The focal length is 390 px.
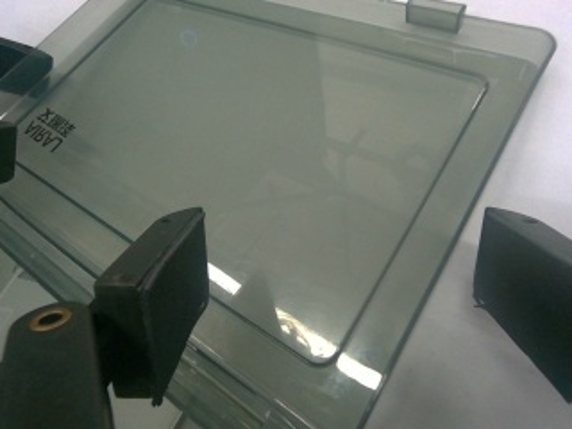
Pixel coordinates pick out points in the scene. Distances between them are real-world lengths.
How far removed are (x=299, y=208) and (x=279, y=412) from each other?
0.216 feet

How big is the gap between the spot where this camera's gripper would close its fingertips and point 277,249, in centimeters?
2.9

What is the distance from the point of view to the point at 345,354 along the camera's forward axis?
9.8 cm

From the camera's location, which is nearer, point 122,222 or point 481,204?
point 481,204

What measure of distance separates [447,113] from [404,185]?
0.030 metres

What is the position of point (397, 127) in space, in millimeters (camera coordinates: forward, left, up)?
(136, -40, 31)

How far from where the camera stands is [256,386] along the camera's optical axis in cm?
10.1

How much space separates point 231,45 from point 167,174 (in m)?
0.066

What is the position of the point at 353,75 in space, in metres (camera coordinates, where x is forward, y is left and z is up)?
(0.149, -0.026, 0.054)

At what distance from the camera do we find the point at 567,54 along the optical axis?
0.124 meters

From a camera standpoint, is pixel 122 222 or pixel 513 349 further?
pixel 122 222

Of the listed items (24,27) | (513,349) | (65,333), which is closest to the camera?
(65,333)

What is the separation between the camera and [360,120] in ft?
0.465

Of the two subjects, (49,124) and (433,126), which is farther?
(49,124)

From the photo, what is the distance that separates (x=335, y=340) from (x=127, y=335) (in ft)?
0.172

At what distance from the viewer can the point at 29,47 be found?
0.191m

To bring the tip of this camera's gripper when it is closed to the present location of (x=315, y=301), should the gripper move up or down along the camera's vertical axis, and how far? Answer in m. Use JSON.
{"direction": "down", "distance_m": 0.019}

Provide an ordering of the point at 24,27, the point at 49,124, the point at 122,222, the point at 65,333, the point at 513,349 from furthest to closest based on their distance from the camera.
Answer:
the point at 24,27, the point at 49,124, the point at 122,222, the point at 513,349, the point at 65,333

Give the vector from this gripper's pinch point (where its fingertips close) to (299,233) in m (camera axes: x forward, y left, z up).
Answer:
(0.022, 0.010, 0.000)

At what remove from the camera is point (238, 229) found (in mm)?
137

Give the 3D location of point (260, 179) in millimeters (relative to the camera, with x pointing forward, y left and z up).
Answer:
(146, 9, 13)

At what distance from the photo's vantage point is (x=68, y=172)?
0.589ft

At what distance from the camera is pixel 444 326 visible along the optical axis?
0.363ft

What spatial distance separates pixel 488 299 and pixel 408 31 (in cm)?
10.8

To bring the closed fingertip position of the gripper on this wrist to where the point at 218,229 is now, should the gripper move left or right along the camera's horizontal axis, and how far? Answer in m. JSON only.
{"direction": "left", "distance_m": 0.038}

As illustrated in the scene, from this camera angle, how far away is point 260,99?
0.160 metres
